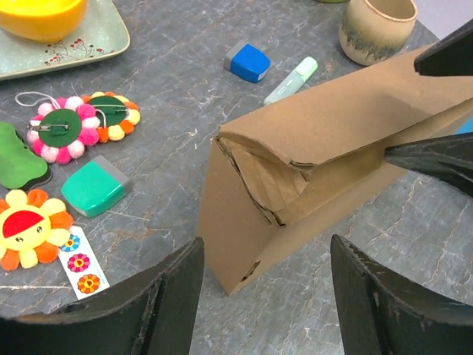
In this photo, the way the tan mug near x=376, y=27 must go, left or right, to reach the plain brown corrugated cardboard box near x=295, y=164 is left.
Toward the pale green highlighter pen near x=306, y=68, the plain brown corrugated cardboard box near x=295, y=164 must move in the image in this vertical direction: up.
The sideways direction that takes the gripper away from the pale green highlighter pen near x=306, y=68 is left.
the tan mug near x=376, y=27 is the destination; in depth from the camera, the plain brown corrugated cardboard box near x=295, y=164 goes farther
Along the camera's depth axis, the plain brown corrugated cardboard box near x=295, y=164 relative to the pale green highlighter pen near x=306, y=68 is closer.
